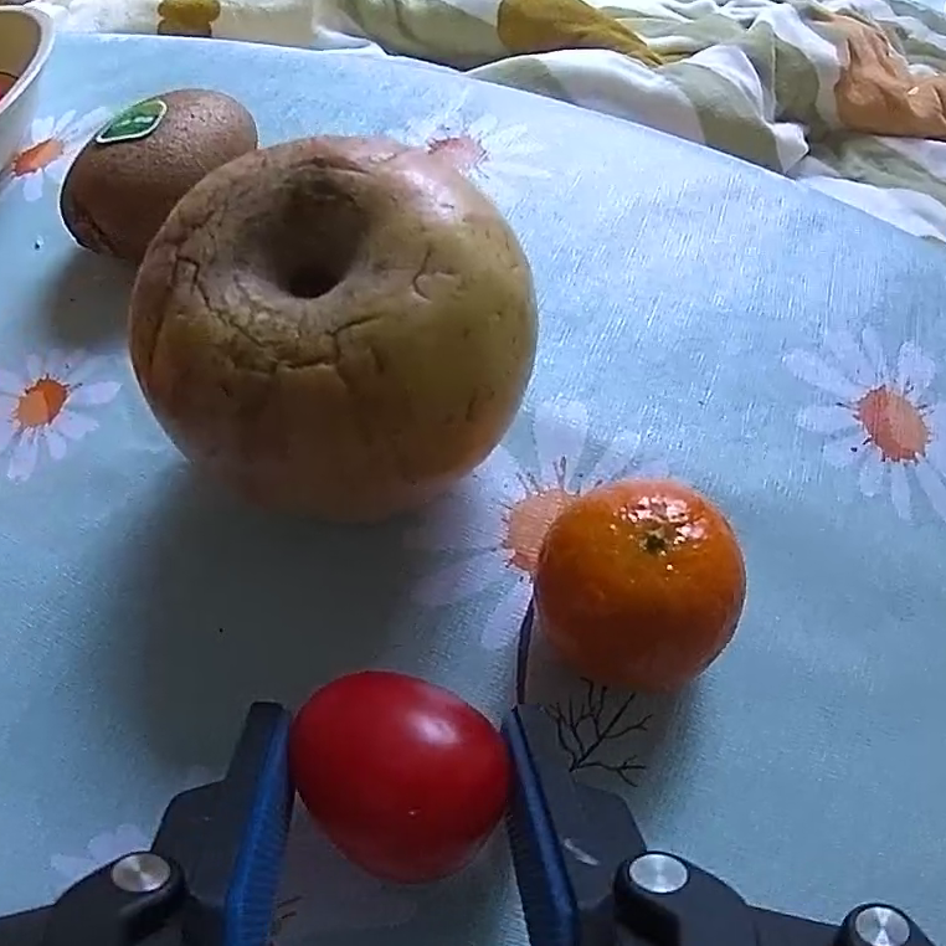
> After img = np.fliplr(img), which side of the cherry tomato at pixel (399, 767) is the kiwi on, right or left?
right
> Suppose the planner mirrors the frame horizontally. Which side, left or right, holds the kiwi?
right
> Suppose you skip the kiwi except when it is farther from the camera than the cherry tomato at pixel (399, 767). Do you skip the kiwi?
no
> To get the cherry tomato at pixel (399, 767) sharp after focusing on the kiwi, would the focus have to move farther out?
no
